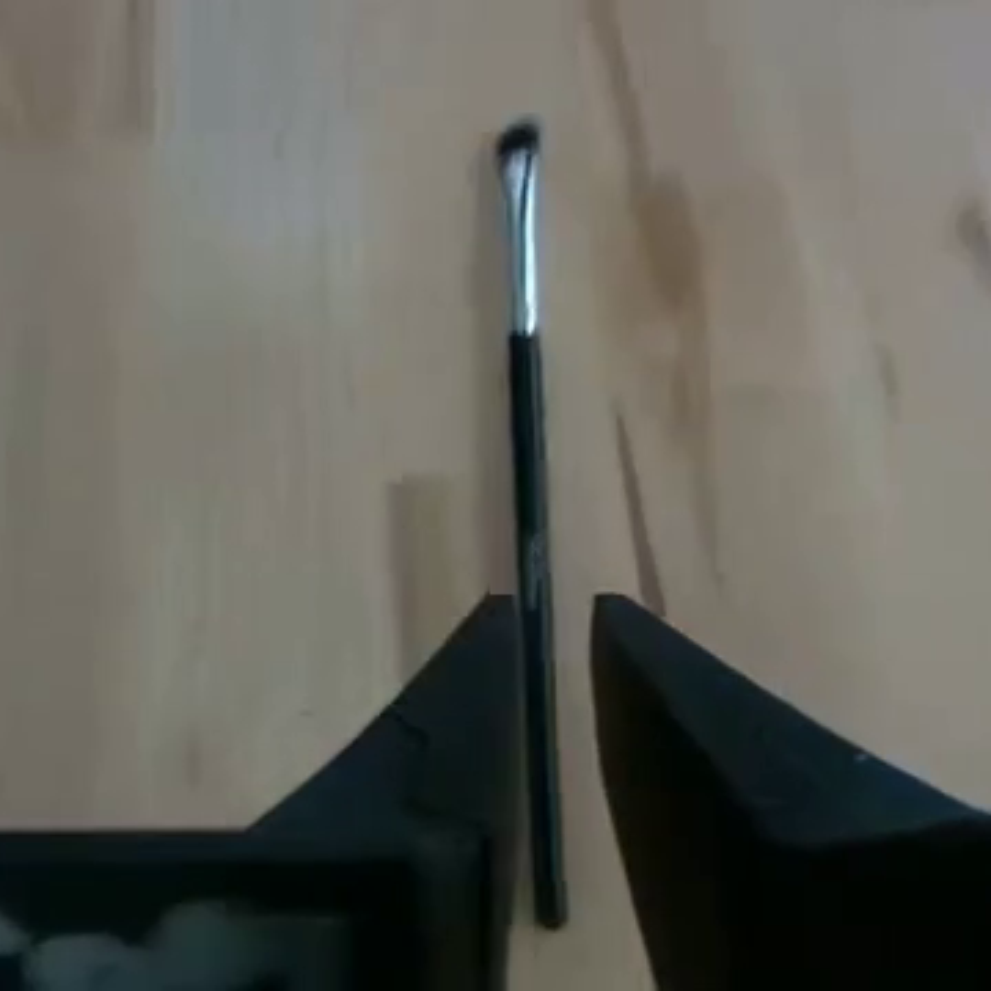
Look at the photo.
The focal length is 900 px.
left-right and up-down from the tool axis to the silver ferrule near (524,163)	left: 2 millimeters; up: 53 millimeters
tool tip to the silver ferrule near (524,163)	116 millimeters
